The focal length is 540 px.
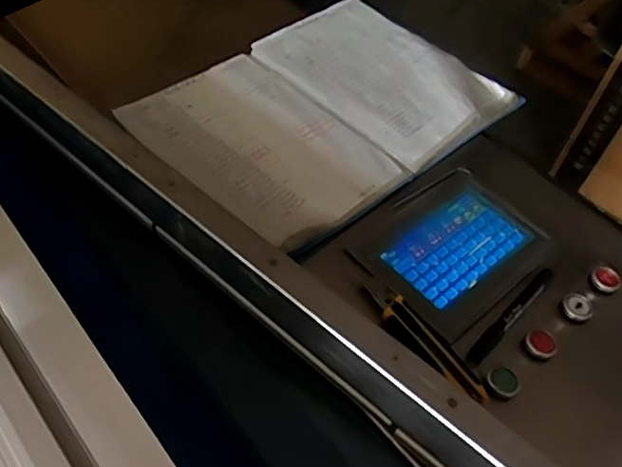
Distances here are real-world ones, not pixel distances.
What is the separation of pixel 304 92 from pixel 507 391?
1.454 feet

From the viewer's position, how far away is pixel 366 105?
2.317 ft

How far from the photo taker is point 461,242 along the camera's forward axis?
59.2 centimetres

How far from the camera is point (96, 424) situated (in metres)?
0.432

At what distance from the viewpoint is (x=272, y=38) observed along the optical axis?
2.572 feet

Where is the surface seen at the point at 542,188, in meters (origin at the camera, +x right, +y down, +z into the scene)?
(0.278, -0.054, 0.657)

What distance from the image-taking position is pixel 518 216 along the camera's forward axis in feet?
2.040

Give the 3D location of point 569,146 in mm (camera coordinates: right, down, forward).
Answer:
(789, -265, 1671)

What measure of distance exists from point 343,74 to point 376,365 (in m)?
0.465

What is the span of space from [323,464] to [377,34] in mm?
614

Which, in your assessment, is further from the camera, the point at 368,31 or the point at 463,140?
the point at 368,31

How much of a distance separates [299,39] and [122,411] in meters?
0.564

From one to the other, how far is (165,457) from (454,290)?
312 millimetres

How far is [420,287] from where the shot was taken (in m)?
0.549

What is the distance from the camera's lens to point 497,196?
2.089 feet

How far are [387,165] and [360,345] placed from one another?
0.961 feet

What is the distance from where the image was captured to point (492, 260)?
0.579 m

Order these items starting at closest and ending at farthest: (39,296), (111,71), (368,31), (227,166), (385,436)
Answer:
(385,436), (39,296), (227,166), (368,31), (111,71)

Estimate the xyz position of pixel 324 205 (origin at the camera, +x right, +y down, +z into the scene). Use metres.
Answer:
(0.015, -0.031, 0.596)

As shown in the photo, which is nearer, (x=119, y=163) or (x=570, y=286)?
(x=119, y=163)

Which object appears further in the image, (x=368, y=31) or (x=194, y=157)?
(x=368, y=31)

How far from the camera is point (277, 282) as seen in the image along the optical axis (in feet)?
1.430

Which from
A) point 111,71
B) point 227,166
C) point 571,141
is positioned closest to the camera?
point 227,166
